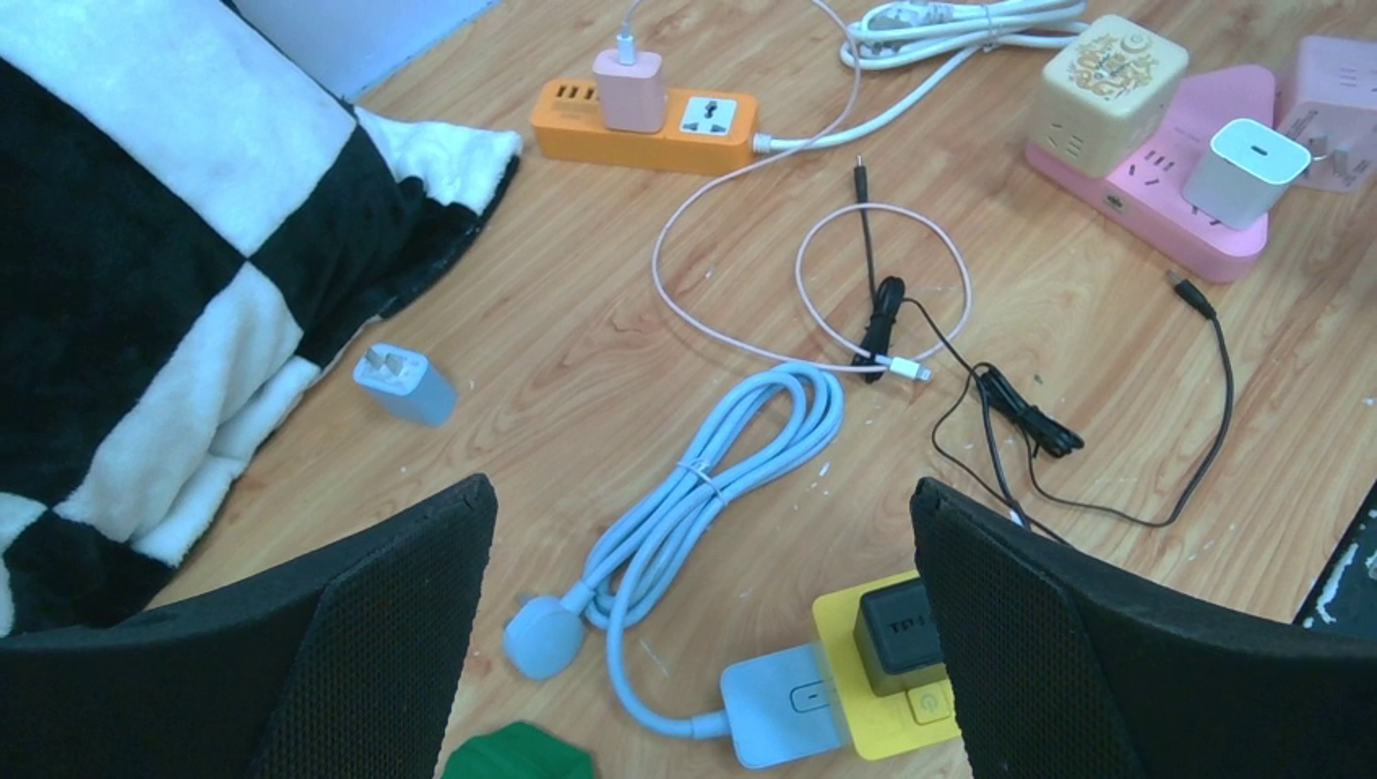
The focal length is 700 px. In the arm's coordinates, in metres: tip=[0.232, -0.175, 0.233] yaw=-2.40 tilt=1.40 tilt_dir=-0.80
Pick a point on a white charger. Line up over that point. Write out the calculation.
White charger: pixel (1254, 161)
Spot straight below the gripper: (756, 652)
Offset right in the image ≈ 0.264 m
Offset up in the image ≈ 0.230 m
Image right, in the arm's axes = (cos(yaw), sin(yaw)) = (cos(-2.40), sin(-2.40)) = (-0.737, -0.675)
Image up, in the arm's axes = (-sin(yaw), cos(yaw)) = (0.675, -0.737)
Move = offset right * image right + offset up * image up = 0.264 * (-0.737, -0.675) + 0.230 * (0.675, -0.737) = (-0.039, -0.348) m
New position = tip + move = (0.232, -0.175) + (-0.039, -0.348) = (0.193, -0.523) m
Distance to move = sqrt((-0.039)^2 + (-0.348)^2) = 0.350 m
Lined up to begin with (within 0.02 m)? 0.350 >= 0.02, so no
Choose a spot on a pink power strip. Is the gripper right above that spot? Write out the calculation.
Pink power strip: pixel (1135, 195)
Spot straight below the gripper: (756, 652)
Offset right in the image ≈ 0.230 m
Offset up in the image ≈ 0.256 m
Image right, in the arm's axes = (cos(yaw), sin(yaw)) = (cos(-2.40), sin(-2.40)) = (-0.737, -0.675)
Image up, in the arm's axes = (-sin(yaw), cos(yaw)) = (0.675, -0.737)
Move = offset right * image right + offset up * image up = 0.230 * (-0.737, -0.675) + 0.256 * (0.675, -0.737) = (0.003, -0.344) m
New position = tip + move = (0.232, -0.175) + (0.003, -0.344) = (0.235, -0.519) m
Distance to move = sqrt(0.003^2 + (-0.344)^2) = 0.344 m
Lined up (within 0.02 m)? 0.344 >= 0.02, so no
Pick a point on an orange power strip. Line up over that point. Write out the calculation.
Orange power strip: pixel (700, 145)
Spot straight below the gripper: (756, 652)
Offset right in the image ≈ -0.030 m
Offset up in the image ≈ 0.322 m
Image right, in the arm's axes = (cos(yaw), sin(yaw)) = (cos(-2.40), sin(-2.40)) = (-0.737, -0.675)
Image up, in the arm's axes = (-sin(yaw), cos(yaw)) = (0.675, -0.737)
Move = offset right * image right + offset up * image up = -0.030 * (-0.737, -0.675) + 0.322 * (0.675, -0.737) = (0.239, -0.217) m
New position = tip + move = (0.232, -0.175) + (0.239, -0.217) = (0.471, -0.392) m
Distance to move = sqrt(0.239^2 + (-0.217)^2) = 0.323 m
Lined up to begin with (within 0.02 m)? 0.323 >= 0.02, so no
